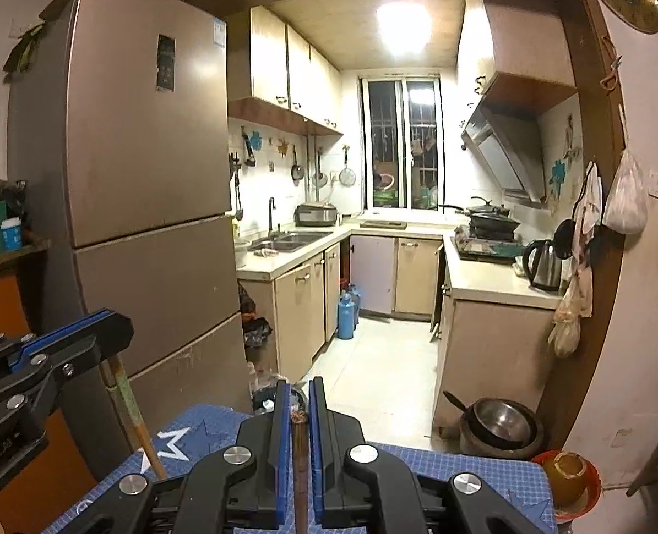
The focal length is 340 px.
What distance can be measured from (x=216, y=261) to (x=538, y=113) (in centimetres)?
181.7

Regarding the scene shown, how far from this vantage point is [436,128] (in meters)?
2.971

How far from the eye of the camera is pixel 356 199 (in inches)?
127.41

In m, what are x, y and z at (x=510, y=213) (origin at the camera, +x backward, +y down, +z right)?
(-2.145, -0.399, 1.286)

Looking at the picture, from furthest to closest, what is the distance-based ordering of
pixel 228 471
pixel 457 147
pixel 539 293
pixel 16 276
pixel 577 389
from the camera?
pixel 457 147 > pixel 539 293 > pixel 577 389 > pixel 16 276 > pixel 228 471

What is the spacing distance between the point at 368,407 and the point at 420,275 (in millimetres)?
1311

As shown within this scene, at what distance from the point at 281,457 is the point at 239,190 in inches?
89.03

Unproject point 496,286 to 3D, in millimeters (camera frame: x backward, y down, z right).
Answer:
(-1315, 67, 714)

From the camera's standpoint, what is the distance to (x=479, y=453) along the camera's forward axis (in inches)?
42.14

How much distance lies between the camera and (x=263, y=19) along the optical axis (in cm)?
153.2

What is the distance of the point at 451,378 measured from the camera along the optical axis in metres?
1.387

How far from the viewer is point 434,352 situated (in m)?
2.371

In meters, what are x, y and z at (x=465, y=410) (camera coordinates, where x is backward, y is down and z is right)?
(-1.209, 0.564, 0.567)

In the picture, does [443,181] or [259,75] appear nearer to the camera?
[259,75]

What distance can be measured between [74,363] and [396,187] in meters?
3.323

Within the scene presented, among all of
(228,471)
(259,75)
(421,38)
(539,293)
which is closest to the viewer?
(228,471)

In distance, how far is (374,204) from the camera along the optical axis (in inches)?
130.62

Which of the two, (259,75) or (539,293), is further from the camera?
(259,75)

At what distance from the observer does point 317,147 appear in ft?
10.376

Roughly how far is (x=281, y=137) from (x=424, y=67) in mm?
1531

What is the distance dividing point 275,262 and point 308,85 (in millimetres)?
1382

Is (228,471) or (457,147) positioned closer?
(228,471)

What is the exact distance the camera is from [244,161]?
2226mm
